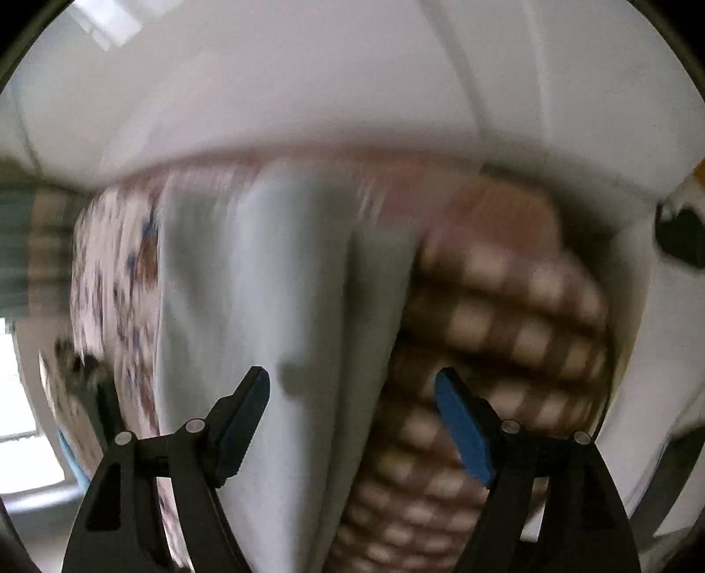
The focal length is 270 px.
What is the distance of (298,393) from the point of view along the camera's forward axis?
0.122m

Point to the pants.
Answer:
[273,287]

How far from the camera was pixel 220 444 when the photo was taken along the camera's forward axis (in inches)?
2.71

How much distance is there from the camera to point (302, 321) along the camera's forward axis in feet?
0.391

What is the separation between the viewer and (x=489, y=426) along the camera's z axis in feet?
0.240

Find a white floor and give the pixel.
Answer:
(308, 88)

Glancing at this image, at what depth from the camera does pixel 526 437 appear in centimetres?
6.2

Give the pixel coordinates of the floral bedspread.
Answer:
[115, 282]

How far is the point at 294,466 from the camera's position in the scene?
0.124 metres

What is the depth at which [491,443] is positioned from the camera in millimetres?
65

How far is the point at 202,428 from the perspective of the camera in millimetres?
73

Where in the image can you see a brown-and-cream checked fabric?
[498, 326]
